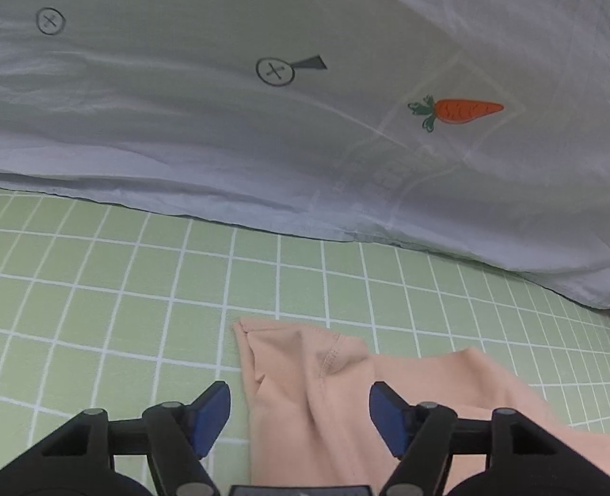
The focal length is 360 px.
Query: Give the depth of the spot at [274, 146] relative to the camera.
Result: 298 millimeters
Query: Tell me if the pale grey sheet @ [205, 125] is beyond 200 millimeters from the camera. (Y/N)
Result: Y
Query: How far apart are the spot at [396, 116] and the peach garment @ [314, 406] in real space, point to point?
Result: 222 millimeters
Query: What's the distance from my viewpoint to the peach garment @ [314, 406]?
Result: 194 millimeters
